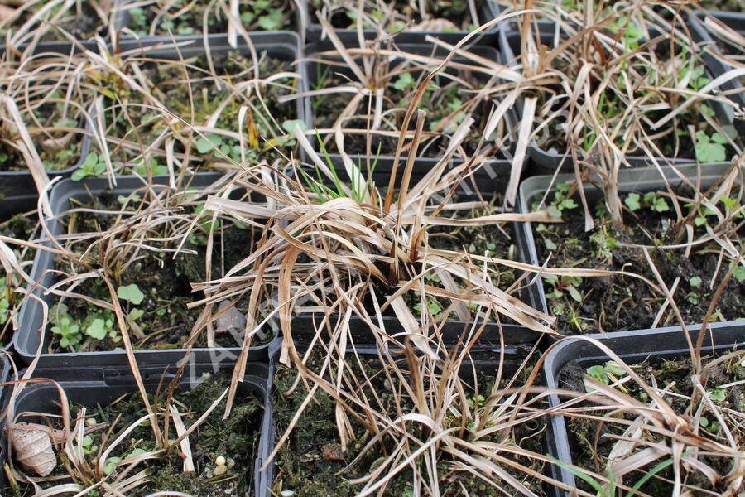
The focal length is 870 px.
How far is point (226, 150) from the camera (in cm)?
38.6
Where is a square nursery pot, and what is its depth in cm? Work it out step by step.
Pixel: (45, 280)
Edge pixels: (53, 190), (140, 364)
Span in the image = √((140 − 53)² + (364 − 190)²) = 195 px
Real span ≈ 7.5 cm
Distance = focal length × real span ÷ span in the image = 870 × 7.5 ÷ 195 = 33.5 cm
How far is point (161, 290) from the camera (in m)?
0.355
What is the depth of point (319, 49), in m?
0.432
